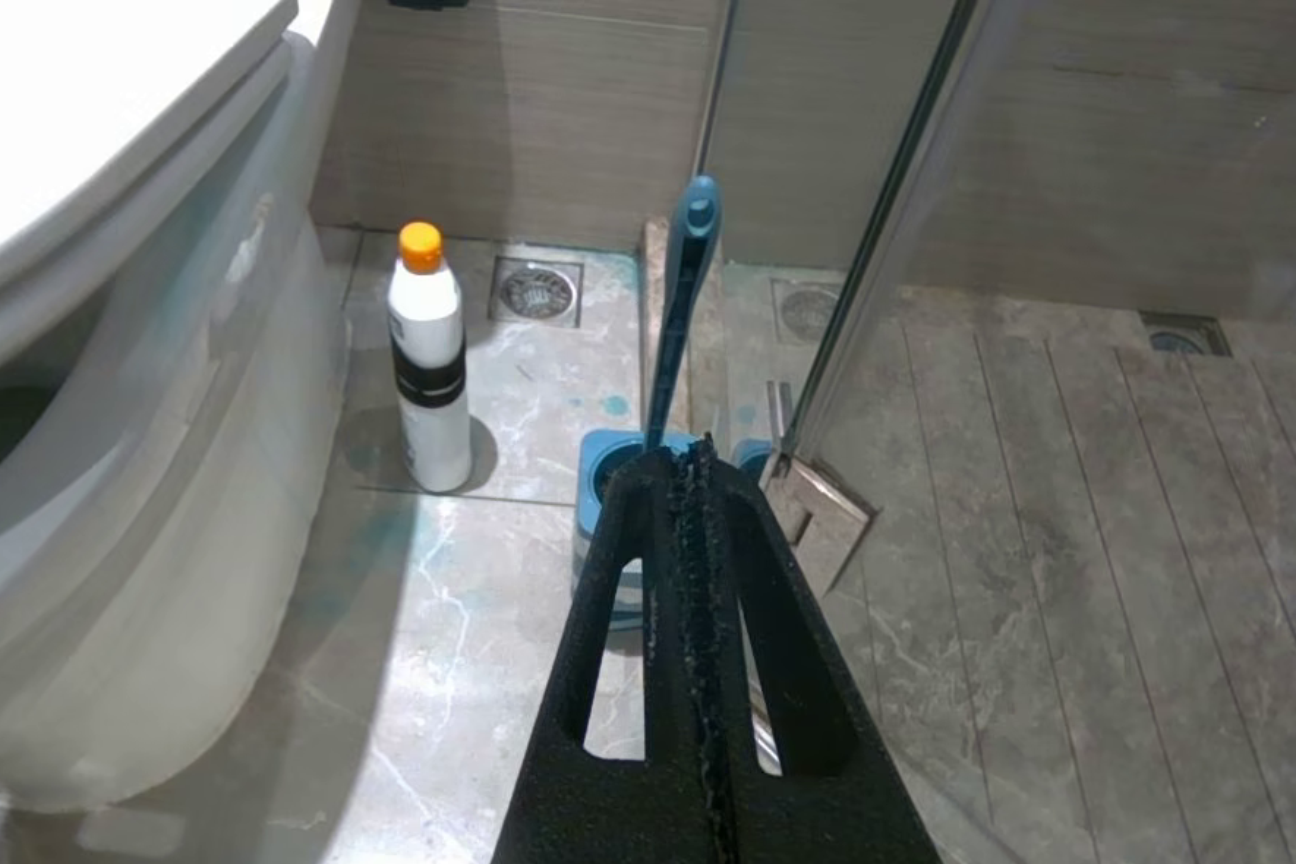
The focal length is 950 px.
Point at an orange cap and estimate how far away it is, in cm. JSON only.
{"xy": [418, 239], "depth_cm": 70.0}
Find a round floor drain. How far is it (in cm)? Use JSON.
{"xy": [535, 290], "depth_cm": 106.8}
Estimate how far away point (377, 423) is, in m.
0.941
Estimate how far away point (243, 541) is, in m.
0.751
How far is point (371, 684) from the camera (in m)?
0.795
